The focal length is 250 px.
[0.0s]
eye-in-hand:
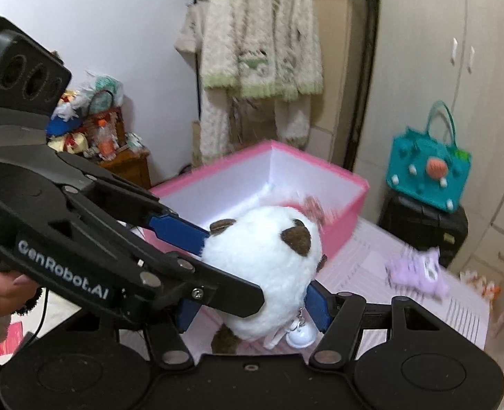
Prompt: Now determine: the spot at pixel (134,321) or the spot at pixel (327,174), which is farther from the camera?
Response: spot at pixel (327,174)

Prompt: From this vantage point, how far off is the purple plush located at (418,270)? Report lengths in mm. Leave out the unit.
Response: 326

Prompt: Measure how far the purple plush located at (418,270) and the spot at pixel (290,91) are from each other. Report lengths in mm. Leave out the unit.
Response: 923

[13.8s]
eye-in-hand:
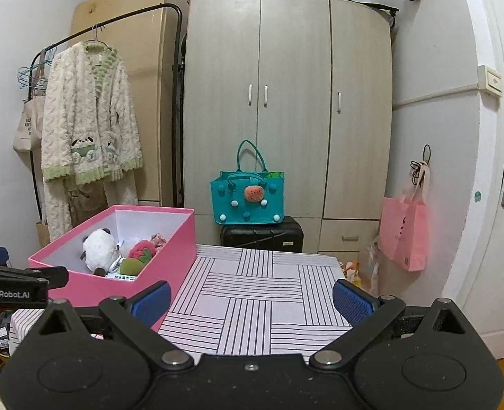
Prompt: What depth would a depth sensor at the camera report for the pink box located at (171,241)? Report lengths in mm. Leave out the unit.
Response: 384

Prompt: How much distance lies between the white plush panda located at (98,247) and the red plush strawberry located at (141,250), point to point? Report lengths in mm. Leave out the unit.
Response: 81

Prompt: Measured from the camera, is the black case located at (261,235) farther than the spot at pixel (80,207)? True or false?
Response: false

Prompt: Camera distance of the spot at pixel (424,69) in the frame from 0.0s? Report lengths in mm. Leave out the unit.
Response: 706

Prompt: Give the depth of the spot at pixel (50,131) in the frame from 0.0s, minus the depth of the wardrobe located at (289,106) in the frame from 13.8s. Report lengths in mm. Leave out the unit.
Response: -327

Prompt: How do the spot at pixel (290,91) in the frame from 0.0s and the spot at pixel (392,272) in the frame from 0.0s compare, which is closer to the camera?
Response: spot at pixel (392,272) in the frame from 0.0s

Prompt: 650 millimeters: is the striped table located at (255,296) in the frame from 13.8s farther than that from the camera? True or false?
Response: false

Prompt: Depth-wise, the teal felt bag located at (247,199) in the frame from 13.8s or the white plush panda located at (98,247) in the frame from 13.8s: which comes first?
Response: white plush panda

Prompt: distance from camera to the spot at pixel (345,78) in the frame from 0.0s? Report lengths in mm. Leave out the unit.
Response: 1043

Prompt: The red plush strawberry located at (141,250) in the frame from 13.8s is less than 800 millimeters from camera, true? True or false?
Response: true

